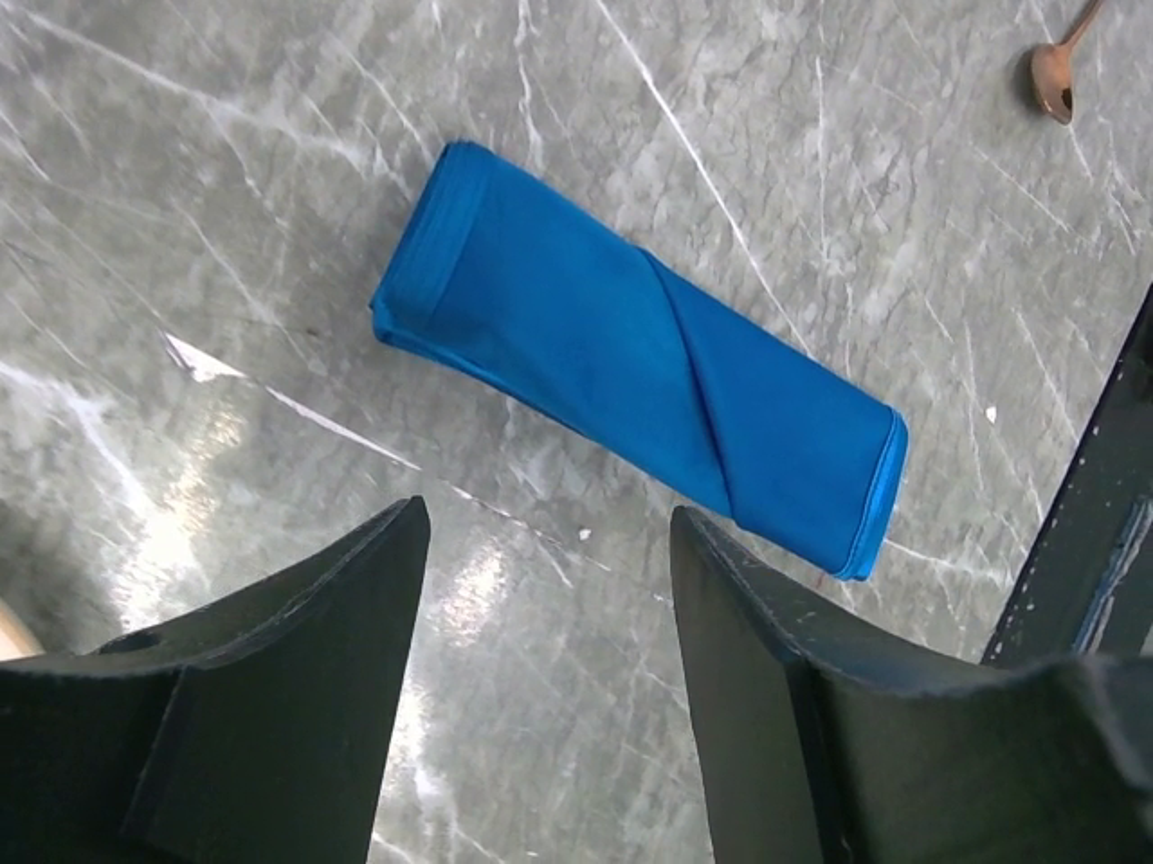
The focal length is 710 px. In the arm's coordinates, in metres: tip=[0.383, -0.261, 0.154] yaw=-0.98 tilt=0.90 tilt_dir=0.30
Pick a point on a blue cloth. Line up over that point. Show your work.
Blue cloth: at (510, 288)
Where the gripper would land: (439, 469)
Error right in the picture: about 0.020 m
Error up in the picture: about 0.068 m
Picture right, in the arm's axes = (cos(yaw), sin(yaw)) = (cos(-0.98), sin(-0.98)) = (0.557, -0.830)
Picture up, in the arm's axes = (-sin(yaw), cos(yaw)) = (0.830, 0.557)
Move = error right * picture right + error up * picture up = 0.020 * (0.557, -0.830) + 0.068 * (0.830, 0.557) = (0.068, 0.021) m
New position = tip + move = (0.383, -0.261) + (0.068, 0.021) = (0.451, -0.240) m
Distance to move = sqrt(0.068^2 + 0.021^2) = 0.071 m
Lined up before the move (within 0.02 m)? 0.071 >= 0.02, so no
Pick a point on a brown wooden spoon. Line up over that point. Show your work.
Brown wooden spoon: at (1051, 67)
Where the gripper would land: (439, 469)
Error right in the picture: about 0.313 m
Error up in the picture: about 0.208 m
Picture right, in the arm's axes = (cos(yaw), sin(yaw)) = (cos(-0.98), sin(-0.98)) = (0.557, -0.830)
Picture up, in the arm's axes = (-sin(yaw), cos(yaw)) = (0.830, 0.557)
Move = error right * picture right + error up * picture up = 0.313 * (0.557, -0.830) + 0.208 * (0.830, 0.557) = (0.347, -0.144) m
New position = tip + move = (0.383, -0.261) + (0.347, -0.144) = (0.730, -0.405) m
Distance to move = sqrt(0.347^2 + (-0.144)^2) = 0.376 m
Lined up before the move (within 0.02 m)? 0.376 >= 0.02, so no
